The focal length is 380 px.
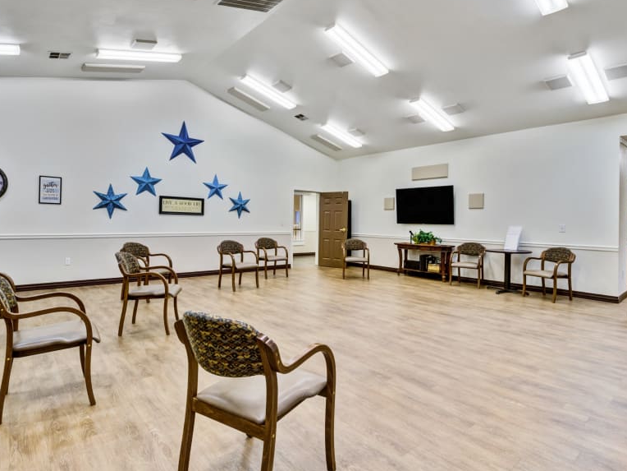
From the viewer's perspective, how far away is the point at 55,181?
6533 millimetres

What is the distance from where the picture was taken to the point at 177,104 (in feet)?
25.2

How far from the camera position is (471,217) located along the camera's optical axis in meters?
7.62

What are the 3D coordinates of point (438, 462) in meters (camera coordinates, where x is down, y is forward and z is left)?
(1.17, 2.02, -0.65)

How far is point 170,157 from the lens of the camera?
7643mm

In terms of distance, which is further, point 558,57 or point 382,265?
point 382,265

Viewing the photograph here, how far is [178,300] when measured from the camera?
5.78 m

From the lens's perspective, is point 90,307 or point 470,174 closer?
point 90,307

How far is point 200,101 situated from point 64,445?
7.09 meters

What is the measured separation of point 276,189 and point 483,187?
460cm

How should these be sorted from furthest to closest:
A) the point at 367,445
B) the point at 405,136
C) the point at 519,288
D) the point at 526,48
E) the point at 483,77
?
the point at 405,136 > the point at 519,288 > the point at 483,77 > the point at 526,48 > the point at 367,445

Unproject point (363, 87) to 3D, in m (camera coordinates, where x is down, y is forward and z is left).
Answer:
(-2.52, 6.43, -0.85)

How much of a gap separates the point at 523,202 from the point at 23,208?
8.51m

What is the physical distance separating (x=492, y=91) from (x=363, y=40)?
2.24 m

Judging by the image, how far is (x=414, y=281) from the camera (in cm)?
780

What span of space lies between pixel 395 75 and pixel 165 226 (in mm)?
5137

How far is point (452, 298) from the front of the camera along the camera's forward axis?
20.0 ft

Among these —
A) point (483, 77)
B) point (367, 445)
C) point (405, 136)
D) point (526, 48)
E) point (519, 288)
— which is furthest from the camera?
point (405, 136)

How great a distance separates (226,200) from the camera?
8.46 m

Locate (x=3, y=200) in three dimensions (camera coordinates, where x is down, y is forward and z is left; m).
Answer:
(-0.57, 6.17, 4.92)

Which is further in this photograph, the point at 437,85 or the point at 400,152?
the point at 400,152

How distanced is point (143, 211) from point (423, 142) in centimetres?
593

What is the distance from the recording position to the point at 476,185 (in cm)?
751
